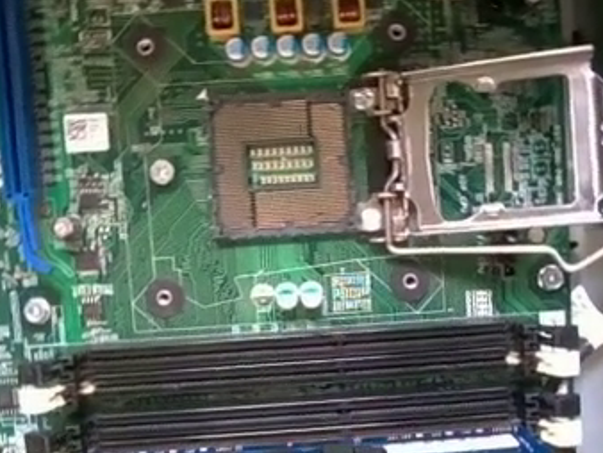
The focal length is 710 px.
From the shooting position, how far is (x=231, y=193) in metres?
0.210

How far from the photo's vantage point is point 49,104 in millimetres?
212

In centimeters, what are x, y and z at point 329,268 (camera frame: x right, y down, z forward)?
(0.8, 1.3, 21.4)

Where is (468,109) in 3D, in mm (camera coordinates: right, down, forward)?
(50, -35, 214)

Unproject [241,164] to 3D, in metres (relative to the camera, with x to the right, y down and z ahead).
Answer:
(-0.018, -0.018, 0.211)

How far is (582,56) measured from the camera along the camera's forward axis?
19.1 centimetres

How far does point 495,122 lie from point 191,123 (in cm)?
9.1

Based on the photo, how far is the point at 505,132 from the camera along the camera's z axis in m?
0.214

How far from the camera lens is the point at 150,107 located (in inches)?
8.36

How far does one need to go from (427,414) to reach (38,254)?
0.127 metres

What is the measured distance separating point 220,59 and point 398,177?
0.063m

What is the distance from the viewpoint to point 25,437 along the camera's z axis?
0.195 meters

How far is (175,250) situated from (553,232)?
0.114m

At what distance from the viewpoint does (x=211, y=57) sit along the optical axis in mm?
212

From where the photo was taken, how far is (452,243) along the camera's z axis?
0.702 ft

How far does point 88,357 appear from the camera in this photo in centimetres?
20.7

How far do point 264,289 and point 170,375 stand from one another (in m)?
0.038

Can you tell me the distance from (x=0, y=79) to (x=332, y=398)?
0.134m
